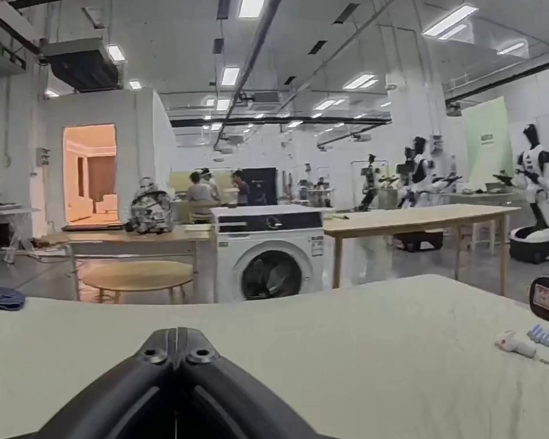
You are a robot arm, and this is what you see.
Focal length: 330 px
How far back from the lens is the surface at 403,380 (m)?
~0.697 meters
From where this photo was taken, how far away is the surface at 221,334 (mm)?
~959 millimeters
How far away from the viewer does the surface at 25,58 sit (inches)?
~184.9 inches
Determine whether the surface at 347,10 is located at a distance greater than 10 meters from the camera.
no
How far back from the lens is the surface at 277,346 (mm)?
~890 millimeters
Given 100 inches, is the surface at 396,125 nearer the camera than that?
no
